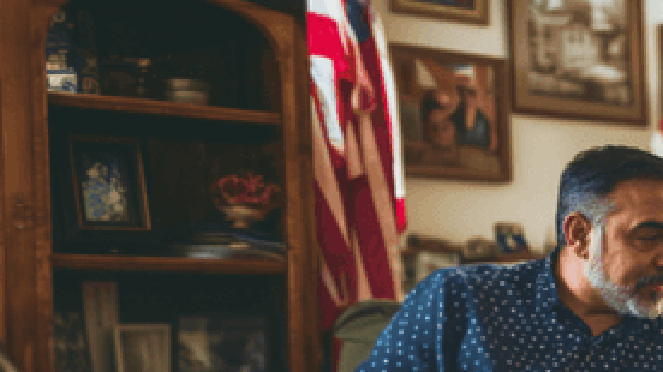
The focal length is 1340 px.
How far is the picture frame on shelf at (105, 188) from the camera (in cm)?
309.0
